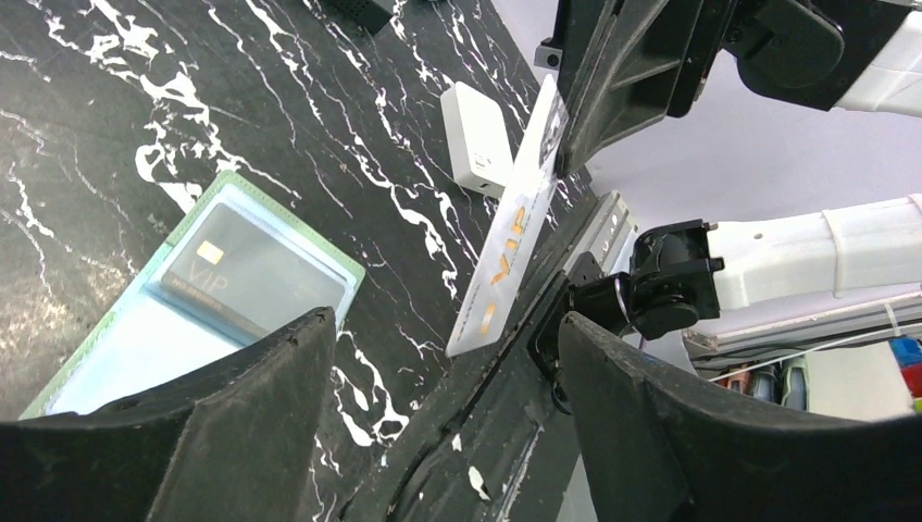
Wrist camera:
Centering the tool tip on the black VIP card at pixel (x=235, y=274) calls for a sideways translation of 108mm to the left.
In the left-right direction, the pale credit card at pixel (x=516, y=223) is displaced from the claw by 24mm to the right.
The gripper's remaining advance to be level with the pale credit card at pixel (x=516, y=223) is 30mm.
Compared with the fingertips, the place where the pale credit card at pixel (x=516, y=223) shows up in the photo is higher.
